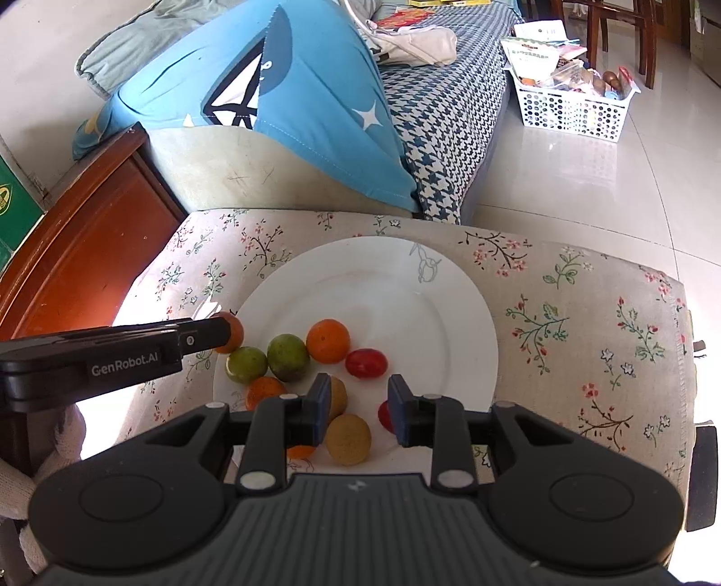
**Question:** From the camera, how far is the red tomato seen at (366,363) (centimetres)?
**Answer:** It's about 20.9 centimetres away.

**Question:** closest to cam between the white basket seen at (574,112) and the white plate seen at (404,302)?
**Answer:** The white plate, by the look of it.

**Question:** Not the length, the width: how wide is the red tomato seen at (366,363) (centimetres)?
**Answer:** About 1.9 centimetres.

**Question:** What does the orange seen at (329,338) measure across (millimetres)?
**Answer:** roughly 29 millimetres

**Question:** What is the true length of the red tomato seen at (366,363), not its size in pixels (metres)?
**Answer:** Around 0.027 metres, longest side.

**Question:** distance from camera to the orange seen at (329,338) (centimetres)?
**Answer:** I'd estimate 21.4 centimetres.

